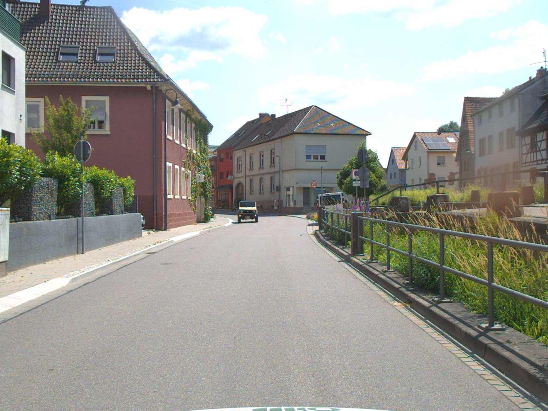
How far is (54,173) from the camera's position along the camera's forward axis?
14.4 m

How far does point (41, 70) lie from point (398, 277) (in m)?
23.9

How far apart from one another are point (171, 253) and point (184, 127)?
1964 centimetres

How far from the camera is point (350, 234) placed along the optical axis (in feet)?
61.0

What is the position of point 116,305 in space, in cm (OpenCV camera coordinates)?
(-232, 140, 809)

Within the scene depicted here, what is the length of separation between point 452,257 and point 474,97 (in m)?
60.8

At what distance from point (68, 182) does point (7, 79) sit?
9.55m

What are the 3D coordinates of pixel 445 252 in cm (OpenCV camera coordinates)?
(248, 65, 803)

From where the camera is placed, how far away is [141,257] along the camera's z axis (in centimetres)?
1528

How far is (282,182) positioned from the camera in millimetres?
66002

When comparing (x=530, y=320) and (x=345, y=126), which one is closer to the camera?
(x=530, y=320)

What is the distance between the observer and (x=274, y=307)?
811 centimetres

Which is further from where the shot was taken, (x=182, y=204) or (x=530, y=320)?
(x=182, y=204)

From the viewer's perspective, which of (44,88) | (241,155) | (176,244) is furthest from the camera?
(241,155)

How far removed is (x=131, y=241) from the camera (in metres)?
20.8

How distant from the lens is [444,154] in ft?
259

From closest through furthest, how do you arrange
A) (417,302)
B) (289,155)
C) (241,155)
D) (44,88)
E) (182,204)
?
(417,302)
(44,88)
(182,204)
(289,155)
(241,155)

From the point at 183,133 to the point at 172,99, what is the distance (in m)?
4.05

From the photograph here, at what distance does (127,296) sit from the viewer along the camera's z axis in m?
8.80

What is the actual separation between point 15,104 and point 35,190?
35.7 ft

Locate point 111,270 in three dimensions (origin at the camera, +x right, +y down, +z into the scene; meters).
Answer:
(-3.63, 1.39, 12.30)

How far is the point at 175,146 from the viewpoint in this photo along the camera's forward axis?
32184 mm

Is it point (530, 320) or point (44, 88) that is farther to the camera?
point (44, 88)
